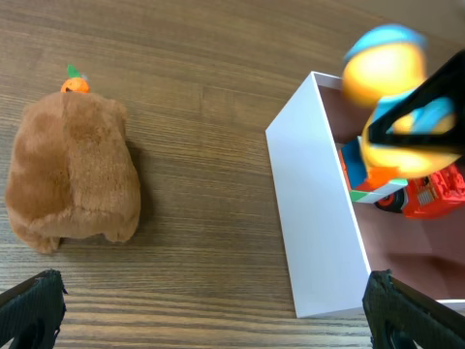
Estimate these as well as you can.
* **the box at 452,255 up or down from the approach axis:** down
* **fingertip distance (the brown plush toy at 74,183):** 4.5 in
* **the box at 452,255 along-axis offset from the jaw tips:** 6.6 in
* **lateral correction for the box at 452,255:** 9.2 in right
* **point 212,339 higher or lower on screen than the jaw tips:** lower
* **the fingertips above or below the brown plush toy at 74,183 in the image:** below
